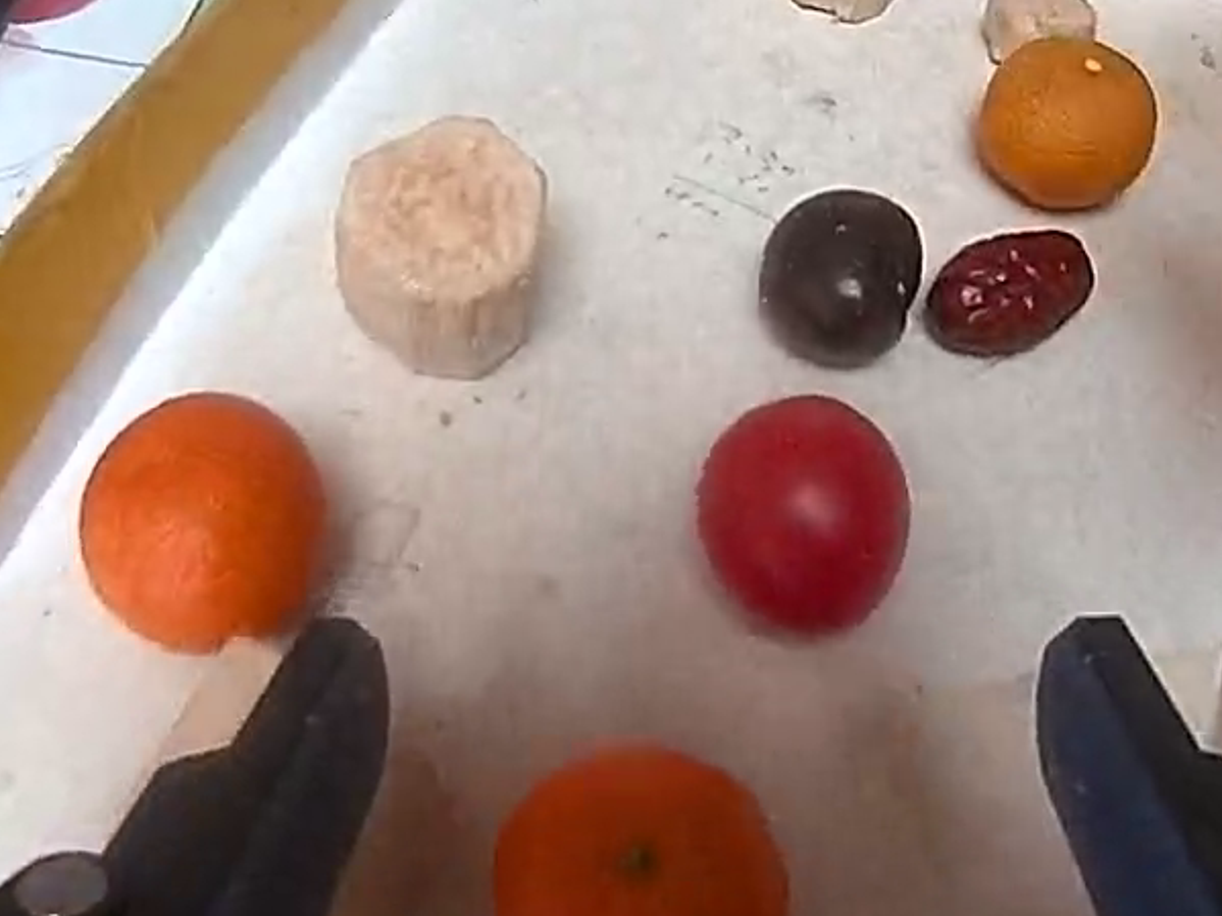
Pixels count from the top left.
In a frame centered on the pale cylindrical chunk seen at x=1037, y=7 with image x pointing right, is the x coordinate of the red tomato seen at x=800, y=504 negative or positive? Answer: Negative
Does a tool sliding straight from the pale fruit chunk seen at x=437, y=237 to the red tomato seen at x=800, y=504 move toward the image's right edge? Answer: Yes
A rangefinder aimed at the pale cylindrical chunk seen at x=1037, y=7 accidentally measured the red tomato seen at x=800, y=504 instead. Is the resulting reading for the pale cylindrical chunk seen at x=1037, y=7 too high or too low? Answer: Too low
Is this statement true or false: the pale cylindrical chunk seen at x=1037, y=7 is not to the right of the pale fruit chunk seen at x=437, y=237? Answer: False
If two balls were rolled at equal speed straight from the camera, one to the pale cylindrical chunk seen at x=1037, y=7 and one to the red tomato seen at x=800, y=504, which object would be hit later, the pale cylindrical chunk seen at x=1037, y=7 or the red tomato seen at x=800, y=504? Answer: The pale cylindrical chunk
